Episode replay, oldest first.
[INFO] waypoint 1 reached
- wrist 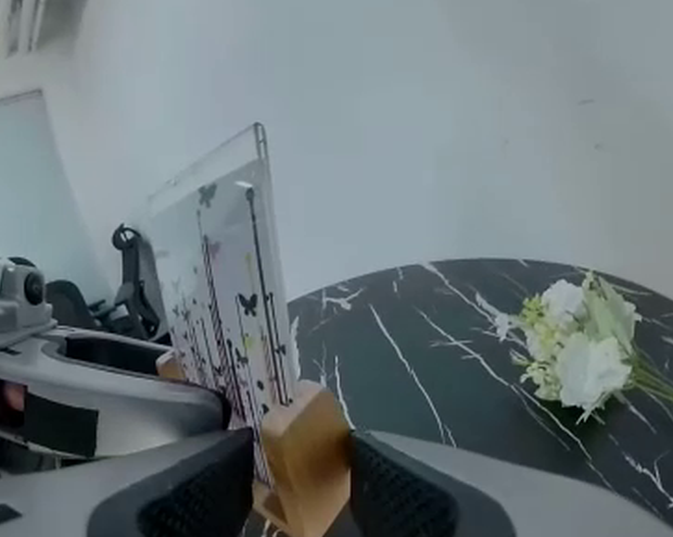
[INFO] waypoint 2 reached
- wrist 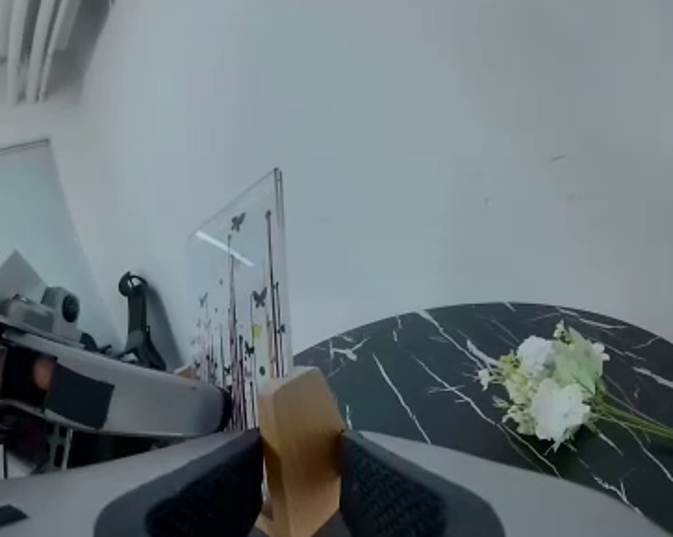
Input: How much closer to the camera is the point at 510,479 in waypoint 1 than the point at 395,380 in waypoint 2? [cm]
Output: 38 centimetres
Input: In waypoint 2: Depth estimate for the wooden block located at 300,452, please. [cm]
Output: 9 centimetres
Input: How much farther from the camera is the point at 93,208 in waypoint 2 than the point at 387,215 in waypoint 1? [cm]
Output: 88 centimetres
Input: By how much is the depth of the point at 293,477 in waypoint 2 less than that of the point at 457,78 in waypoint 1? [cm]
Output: 38 centimetres
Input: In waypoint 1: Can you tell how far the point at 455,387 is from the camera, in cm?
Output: 27 centimetres
